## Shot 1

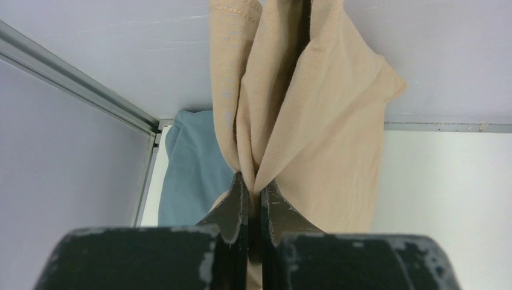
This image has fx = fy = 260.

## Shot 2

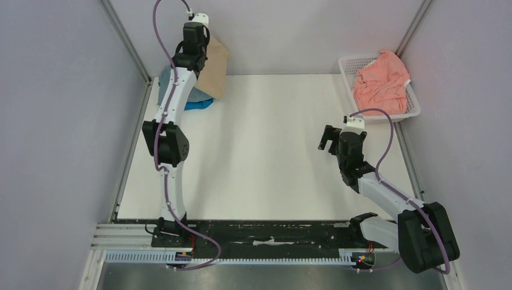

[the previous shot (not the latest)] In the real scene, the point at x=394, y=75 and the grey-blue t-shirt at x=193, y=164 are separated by 297 millimetres, point to point.
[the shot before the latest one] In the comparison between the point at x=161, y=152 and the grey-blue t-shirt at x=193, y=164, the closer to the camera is the grey-blue t-shirt at x=193, y=164.
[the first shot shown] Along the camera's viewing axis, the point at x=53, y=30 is 287 millimetres out.
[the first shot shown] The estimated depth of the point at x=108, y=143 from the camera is 466 millimetres.
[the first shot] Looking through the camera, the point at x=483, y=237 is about 327 millimetres away.
